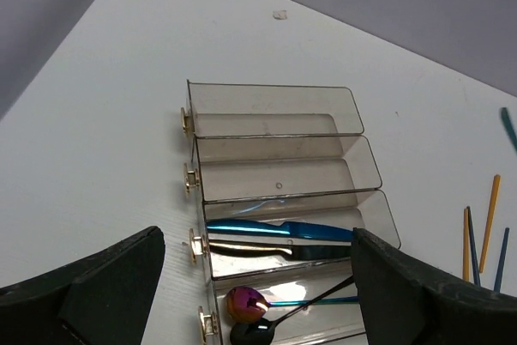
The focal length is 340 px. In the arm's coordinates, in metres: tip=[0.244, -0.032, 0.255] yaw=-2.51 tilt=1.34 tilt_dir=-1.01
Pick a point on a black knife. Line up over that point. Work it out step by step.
Black knife: at (257, 248)
Where the gripper would land: (199, 308)
Offset right in the picture ≈ 0.063 m
Offset up in the picture ≈ 0.072 m
Picture right, in the arm's axes = (cos(yaw), sin(yaw)) = (cos(-2.51), sin(-2.51)) = (-0.807, -0.590)
Picture up, in the arm's axes = (-sin(yaw), cos(yaw)) = (0.590, -0.807)
Move = offset right × picture right + offset up × picture up = 0.063 × (-0.807, -0.590) + 0.072 × (0.590, -0.807) = (-0.008, -0.095) m
Goal = tip + move = (0.244, -0.032) + (-0.008, -0.095) = (0.236, -0.127) m
Length of the move = √((-0.008)² + (-0.095)²) = 0.095 m
Lined up already (within 0.02 m)? 0.095 ≥ 0.02, so no
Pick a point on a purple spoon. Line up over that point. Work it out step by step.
Purple spoon: at (246, 303)
Where the gripper would land: (199, 308)
Offset right in the picture ≈ 0.045 m
Offset up in the picture ≈ 0.003 m
Picture right, in the arm's axes = (cos(yaw), sin(yaw)) = (cos(-2.51), sin(-2.51)) = (-0.807, -0.590)
Picture up, in the arm's axes = (-sin(yaw), cos(yaw)) = (0.590, -0.807)
Move = offset right × picture right + offset up × picture up = 0.045 × (-0.807, -0.590) + 0.003 × (0.590, -0.807) = (-0.035, -0.029) m
Goal = tip + move = (0.244, -0.032) + (-0.035, -0.029) = (0.209, -0.061) m
Length of the move = √((-0.035)² + (-0.029)²) = 0.045 m
Lined up already (within 0.02 m)? 0.045 ≥ 0.02, so no
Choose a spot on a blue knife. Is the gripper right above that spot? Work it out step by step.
Blue knife: at (283, 229)
Where the gripper would land: (199, 308)
Offset right in the picture ≈ 0.094 m
Offset up in the picture ≈ 0.098 m
Picture right, in the arm's axes = (cos(yaw), sin(yaw)) = (cos(-2.51), sin(-2.51)) = (-0.807, -0.590)
Picture up, in the arm's axes = (-sin(yaw), cos(yaw)) = (0.590, -0.807)
Move = offset right × picture right + offset up × picture up = 0.094 × (-0.807, -0.590) + 0.098 × (0.590, -0.807) = (-0.018, -0.135) m
Goal = tip + move = (0.244, -0.032) + (-0.018, -0.135) = (0.226, -0.167) m
Length of the move = √((-0.018)² + (-0.135)²) = 0.136 m
Lined up (within 0.02 m)? 0.136 ≥ 0.02, so no
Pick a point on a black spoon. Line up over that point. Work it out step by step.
Black spoon: at (250, 338)
Where the gripper would land: (199, 308)
Offset right in the picture ≈ 0.052 m
Offset up in the picture ≈ -0.031 m
Picture right, in the arm's axes = (cos(yaw), sin(yaw)) = (cos(-2.51), sin(-2.51)) = (-0.807, -0.590)
Picture up, in the arm's axes = (-sin(yaw), cos(yaw)) = (0.590, -0.807)
Move = offset right × picture right + offset up × picture up = 0.052 × (-0.807, -0.590) + (-0.031) × (0.590, -0.807) = (-0.060, -0.006) m
Goal = tip + move = (0.244, -0.032) + (-0.060, -0.006) = (0.184, -0.038) m
Length of the move = √((-0.060)² + (-0.006)²) = 0.060 m
Lined up already (within 0.02 m)? 0.060 ≥ 0.02, so no
